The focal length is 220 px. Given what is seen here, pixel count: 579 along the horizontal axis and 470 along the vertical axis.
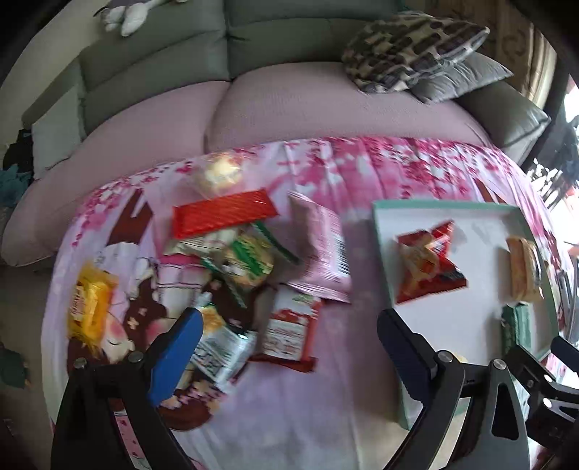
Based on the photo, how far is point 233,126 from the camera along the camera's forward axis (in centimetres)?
39.4

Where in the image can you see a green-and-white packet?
[248,262]

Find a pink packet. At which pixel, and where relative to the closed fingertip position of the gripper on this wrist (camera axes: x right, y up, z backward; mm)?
(322,249), offset (28, 34, -55)

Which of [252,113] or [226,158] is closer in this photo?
[226,158]

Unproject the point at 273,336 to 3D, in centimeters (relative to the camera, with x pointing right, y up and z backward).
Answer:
(-1.3, -7.4, -17.6)

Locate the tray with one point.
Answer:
(383, 253)

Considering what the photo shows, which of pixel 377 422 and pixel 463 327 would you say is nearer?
pixel 377 422

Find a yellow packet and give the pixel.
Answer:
(88, 307)

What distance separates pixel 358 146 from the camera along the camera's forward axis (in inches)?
12.54

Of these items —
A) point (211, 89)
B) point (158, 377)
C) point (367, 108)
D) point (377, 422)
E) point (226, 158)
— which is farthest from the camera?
point (211, 89)

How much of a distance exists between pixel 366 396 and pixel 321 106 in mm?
479

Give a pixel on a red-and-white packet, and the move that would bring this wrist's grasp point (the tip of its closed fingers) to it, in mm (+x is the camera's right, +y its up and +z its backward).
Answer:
[289,329], offset (1, -33, -47)

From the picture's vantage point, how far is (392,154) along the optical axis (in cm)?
30.9

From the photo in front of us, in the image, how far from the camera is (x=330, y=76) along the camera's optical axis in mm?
458

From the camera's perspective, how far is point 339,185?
0.913 feet

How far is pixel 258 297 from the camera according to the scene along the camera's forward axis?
0.215 meters

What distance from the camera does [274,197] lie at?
10.82 inches

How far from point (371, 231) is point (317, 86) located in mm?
420

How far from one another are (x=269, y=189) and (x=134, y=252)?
0.652ft

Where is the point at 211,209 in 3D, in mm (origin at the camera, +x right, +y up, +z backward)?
(-90, 45, -244)

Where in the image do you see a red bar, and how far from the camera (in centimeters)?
(222,213), 24.2 centimeters

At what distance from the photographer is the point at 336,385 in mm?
168

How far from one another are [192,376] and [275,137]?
0.380m
